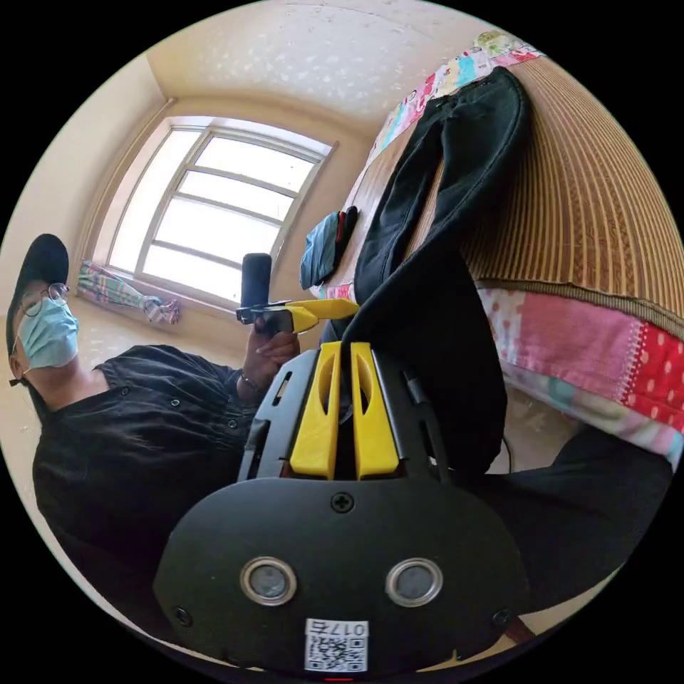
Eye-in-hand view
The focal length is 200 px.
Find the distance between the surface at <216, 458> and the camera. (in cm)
24.7
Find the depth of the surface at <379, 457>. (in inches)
2.5
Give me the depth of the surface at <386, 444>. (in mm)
66
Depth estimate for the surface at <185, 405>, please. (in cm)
28.1
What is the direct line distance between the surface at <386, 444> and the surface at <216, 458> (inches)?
12.2
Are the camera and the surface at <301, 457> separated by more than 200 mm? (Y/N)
N
